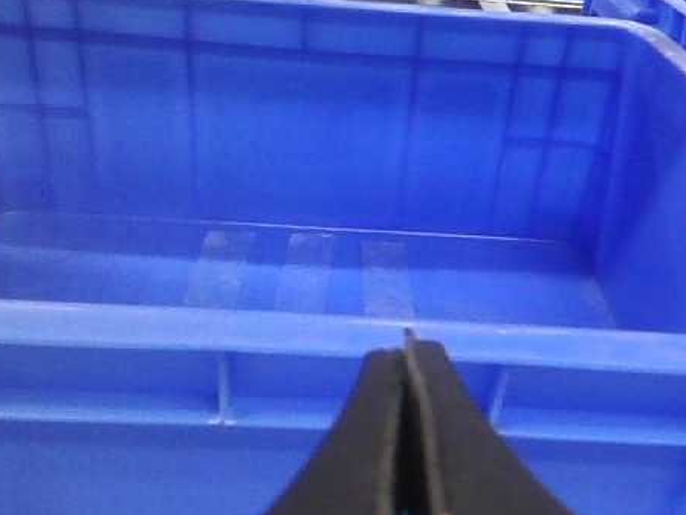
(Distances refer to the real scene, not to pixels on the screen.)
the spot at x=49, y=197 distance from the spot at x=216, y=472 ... 355 mm
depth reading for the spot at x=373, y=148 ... 488 mm
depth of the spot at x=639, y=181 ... 426 mm
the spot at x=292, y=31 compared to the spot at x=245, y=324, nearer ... the spot at x=245, y=324
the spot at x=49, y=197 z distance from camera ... 512 mm
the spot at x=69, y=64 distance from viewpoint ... 462 mm
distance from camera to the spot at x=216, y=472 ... 211 mm
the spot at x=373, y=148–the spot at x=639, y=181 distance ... 166 mm
